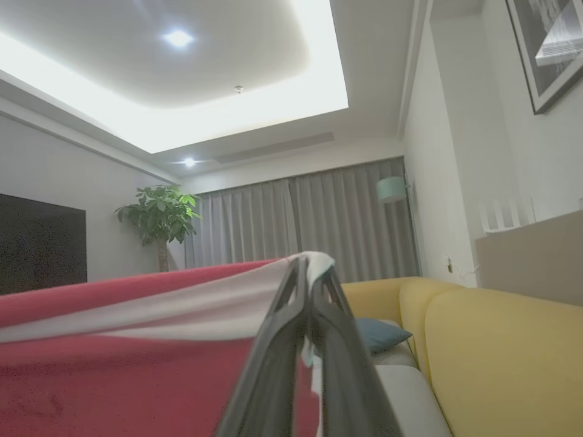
Question: Distance between the surface at [19, 278] and the surface at [342, 176] please
[A] 1.62 m
[B] 0.81 m
[C] 3.24 m
Answer: C

Question: Pick the farther one: the surface at [232, 40] or the surface at [368, 182].
[A] the surface at [232, 40]
[B] the surface at [368, 182]
Answer: B

Question: In terms of distance from the camera, does the surface at [158, 258] exceed the surface at [426, 40]?
[A] No
[B] Yes
Answer: B

Question: quick check: the surface at [308, 129] or the surface at [19, 278] closer to cam?
[A] the surface at [19, 278]
[B] the surface at [308, 129]
Answer: A

Question: how far away is the surface at [342, 176] from the camera in this shot
[A] 2.16 m
[B] 12.13 m
[C] 6.82 m
[D] 3.83 m
Answer: D

Question: distance the surface at [368, 182] and the surface at [158, 258]
[A] 1.61 m
[B] 2.69 m
[C] 7.49 m
[D] 4.49 m
Answer: B

